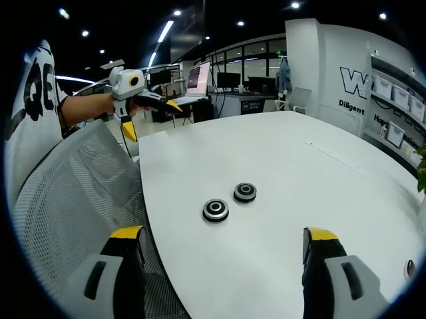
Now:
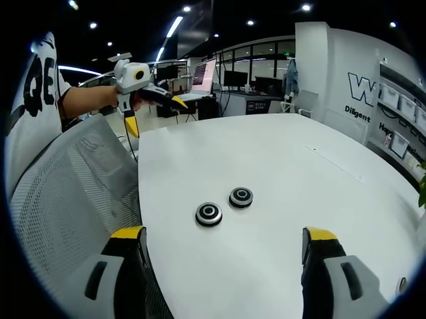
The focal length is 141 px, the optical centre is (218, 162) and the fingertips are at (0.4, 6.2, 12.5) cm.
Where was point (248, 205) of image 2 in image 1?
[252, 199]
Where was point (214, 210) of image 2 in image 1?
[221, 206]
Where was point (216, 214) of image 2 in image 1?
[223, 210]
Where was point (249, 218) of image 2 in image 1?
[254, 213]
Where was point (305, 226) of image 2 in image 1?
[306, 226]
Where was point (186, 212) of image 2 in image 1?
[192, 209]
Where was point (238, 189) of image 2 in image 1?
[242, 185]
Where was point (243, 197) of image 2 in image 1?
[247, 192]
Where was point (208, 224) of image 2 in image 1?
[215, 220]
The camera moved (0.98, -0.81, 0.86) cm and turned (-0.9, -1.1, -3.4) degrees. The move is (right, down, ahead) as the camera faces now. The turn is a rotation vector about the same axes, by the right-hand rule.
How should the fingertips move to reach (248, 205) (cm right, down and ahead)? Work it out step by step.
Match in image 1: (252, 199)
Lens distortion: small
Corrected for the turn = (252, 199) rotated by (0.9, 1.1, 3.4) degrees = (253, 199)
Shift in y = 199 - 205 = -6 px, too small to triangulate
Estimated depth ≈ 24.3 cm
Right of the camera ≈ 5.4 cm
Down from the camera ≈ 7.6 cm
Offset = (right, down, depth) - fingertips = (5.4, 7.6, 24.3) - (0.4, 6.2, 12.5) = (5.0, 1.4, 11.8) cm
Between the fingers? no
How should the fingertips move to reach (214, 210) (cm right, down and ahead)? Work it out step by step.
Match in image 1: (221, 206)
Lens distortion: small
Corrected for the turn = (221, 206) rotated by (0.9, 1.1, 3.4) degrees = (221, 204)
Shift in x = 221 - 214 = 7 px, too small to triangulate
Estimated depth ≈ 22.1 cm
Right of the camera ≈ -0.7 cm
Down from the camera ≈ 7.8 cm
Offset = (right, down, depth) - fingertips = (-0.7, 7.8, 22.1) - (0.4, 6.2, 12.5) = (-1.1, 1.6, 9.6) cm
Between the fingers? no
